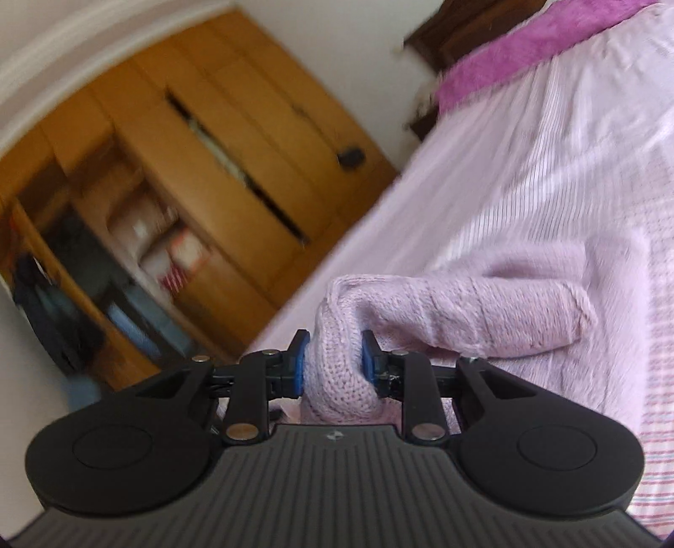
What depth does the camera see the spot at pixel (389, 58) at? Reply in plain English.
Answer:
The spot at pixel (389, 58) is at a depth of 191 centimetres.
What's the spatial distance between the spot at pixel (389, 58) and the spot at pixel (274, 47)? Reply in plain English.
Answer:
The direct distance between the spot at pixel (389, 58) and the spot at pixel (274, 47) works out to 108 centimetres.
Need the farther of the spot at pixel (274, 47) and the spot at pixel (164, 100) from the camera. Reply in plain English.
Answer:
For the spot at pixel (274, 47) versus the spot at pixel (164, 100), the deeper object is the spot at pixel (274, 47).
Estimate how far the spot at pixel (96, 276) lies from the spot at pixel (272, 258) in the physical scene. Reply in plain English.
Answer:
The estimated distance from the spot at pixel (96, 276) to the spot at pixel (272, 258) is 179 centimetres.
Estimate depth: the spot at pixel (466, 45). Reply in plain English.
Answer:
The depth at the spot at pixel (466, 45) is 143 centimetres.
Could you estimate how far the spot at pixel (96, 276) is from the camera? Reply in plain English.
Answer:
The spot at pixel (96, 276) appears at a camera distance of 226 centimetres.
